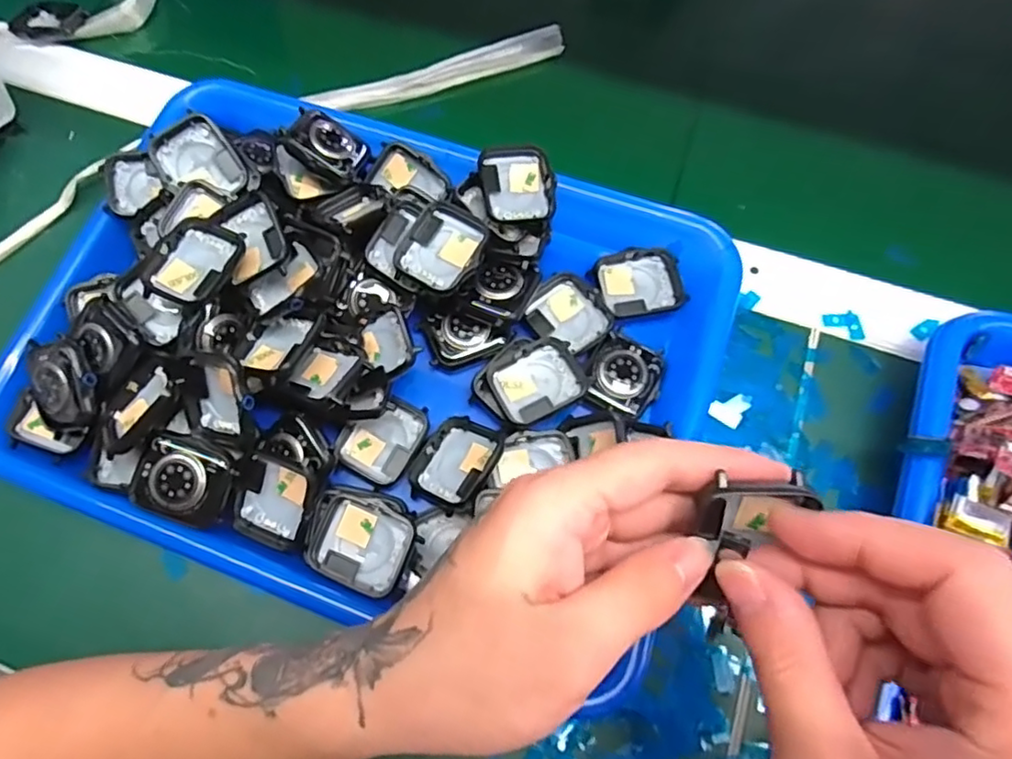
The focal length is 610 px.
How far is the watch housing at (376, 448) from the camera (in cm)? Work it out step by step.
Edges: (404, 402), (358, 475)
Real size ≈ 4.3 cm
Apparent size = √((404 − 358)² + (475 − 402)²) = 86 px
Depth = focal length × real size / apparent size = 610 × 4.3 / 86 = 30.5 cm
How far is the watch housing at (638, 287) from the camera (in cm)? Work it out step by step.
Edges: (595, 281), (682, 282)
Real size ≈ 4.6 cm
Apparent size = √((682 − 595)² + (282 − 281)²) = 87 px
Depth = focal length × real size / apparent size = 610 × 4.6 / 87 = 32.3 cm
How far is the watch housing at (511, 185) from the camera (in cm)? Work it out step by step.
Edges: (481, 184), (555, 184)
Real size ≈ 3.8 cm
Apparent size = 555 − 481 = 74 px
Depth = focal length × real size / apparent size = 610 × 3.8 / 74 = 31.3 cm
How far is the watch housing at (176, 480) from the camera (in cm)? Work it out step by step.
Edges: (139, 460), (230, 493)
Real size ≈ 4.3 cm
Apparent size = √((230 − 139)² + (493 − 460)²) = 97 px
Depth = focal length × real size / apparent size = 610 × 4.3 / 97 = 27.0 cm
